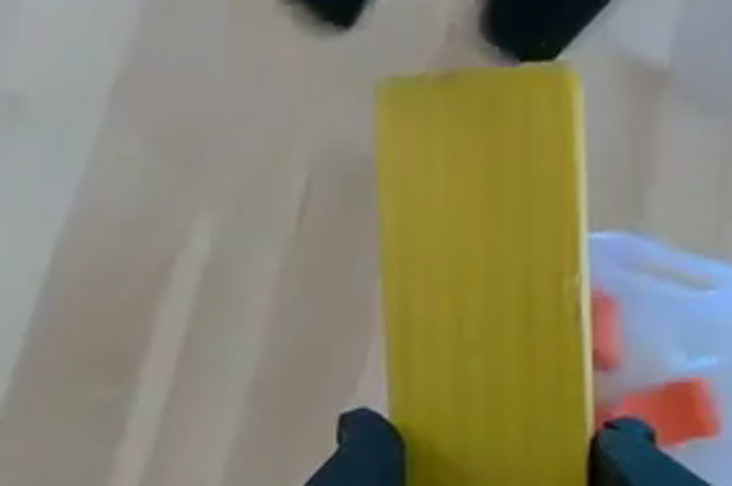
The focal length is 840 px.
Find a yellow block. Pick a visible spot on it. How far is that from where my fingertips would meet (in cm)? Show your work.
Where the fingertips would meet: pixel (501, 458), depth ≈ 11.0 cm
Yellow block: pixel (482, 125), depth ≈ 10.5 cm
Ahead = object depth - fingertip depth = 10.5 - 11.0 = -0.5 cm
Right of the fingertips ≈ -0.3 cm
Down from the fingertips ≈ -4.2 cm
Total distance = sqrt(ahead^2 + right^2 + down^2) = sqrt((-0.5)^2 + (-0.3)^2 + (-4.2)^2) = 4.2 cm
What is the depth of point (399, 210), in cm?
10.6
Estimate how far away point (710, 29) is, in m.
0.531
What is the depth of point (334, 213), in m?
0.402
